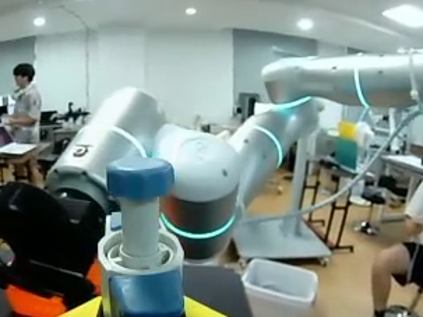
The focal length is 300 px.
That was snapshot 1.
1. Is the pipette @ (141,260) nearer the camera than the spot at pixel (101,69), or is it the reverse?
Closer: the pipette @ (141,260)
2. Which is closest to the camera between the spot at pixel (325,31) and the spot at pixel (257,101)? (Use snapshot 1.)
The spot at pixel (325,31), by the look of it.
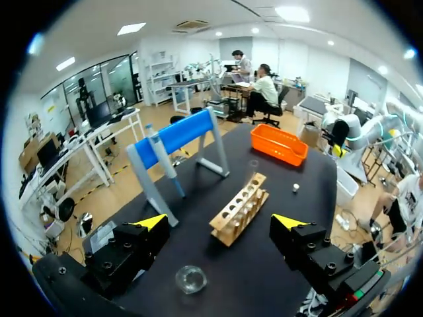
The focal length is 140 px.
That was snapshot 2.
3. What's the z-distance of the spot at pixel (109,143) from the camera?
7.8 feet, roughly.
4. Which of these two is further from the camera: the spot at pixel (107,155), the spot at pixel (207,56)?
The spot at pixel (207,56) lies farther out.
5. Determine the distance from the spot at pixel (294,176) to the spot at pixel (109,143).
Looks like 10.9 feet.
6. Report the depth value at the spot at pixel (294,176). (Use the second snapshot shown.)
The spot at pixel (294,176) sits about 1.8 feet away.
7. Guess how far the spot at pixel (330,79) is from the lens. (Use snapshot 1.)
Around 1.7 feet.
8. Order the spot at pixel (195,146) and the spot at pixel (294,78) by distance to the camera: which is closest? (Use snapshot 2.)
The spot at pixel (195,146), by the look of it.
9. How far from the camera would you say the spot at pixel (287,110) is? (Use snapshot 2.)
Maybe 11.4 feet.
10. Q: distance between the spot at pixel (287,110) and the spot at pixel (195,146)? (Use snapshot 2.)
~9.8 feet
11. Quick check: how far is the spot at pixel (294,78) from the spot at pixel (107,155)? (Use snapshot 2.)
19.3 feet or so.
